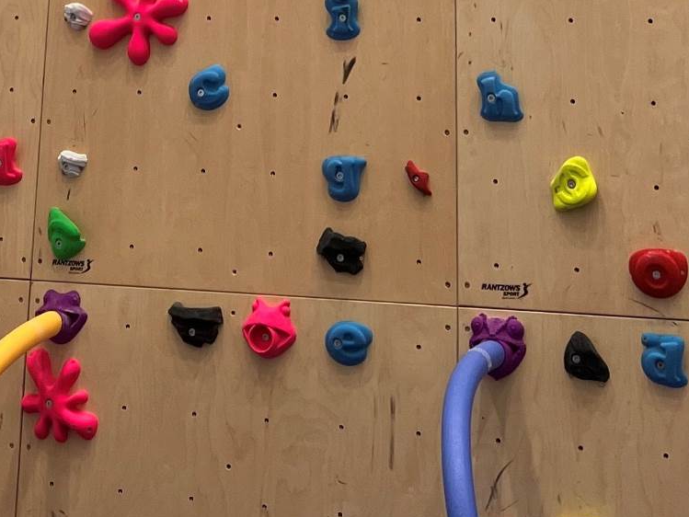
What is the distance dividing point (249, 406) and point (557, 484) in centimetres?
51

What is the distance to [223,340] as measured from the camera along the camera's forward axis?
1.65 m

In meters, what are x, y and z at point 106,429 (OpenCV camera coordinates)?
(-0.41, 0.29, 1.64)

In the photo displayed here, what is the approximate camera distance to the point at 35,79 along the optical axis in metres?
1.72

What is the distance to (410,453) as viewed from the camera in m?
1.63

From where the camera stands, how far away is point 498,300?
1.65m

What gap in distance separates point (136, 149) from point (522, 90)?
26.1 inches

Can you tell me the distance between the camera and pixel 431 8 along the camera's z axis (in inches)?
68.0

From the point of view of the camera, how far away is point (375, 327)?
1.65 m

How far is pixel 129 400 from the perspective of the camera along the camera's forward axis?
164 cm

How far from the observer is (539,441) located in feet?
5.34

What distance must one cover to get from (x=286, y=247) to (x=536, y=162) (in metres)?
0.44

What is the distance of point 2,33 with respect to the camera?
173 centimetres

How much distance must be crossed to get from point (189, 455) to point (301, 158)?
0.54 m

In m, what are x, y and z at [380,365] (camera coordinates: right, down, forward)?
(0.06, 0.18, 1.64)

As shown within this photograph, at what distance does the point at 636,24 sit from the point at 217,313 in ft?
2.77

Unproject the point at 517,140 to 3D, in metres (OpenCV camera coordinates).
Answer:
(0.28, -0.19, 1.69)

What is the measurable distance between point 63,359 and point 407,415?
0.60 metres
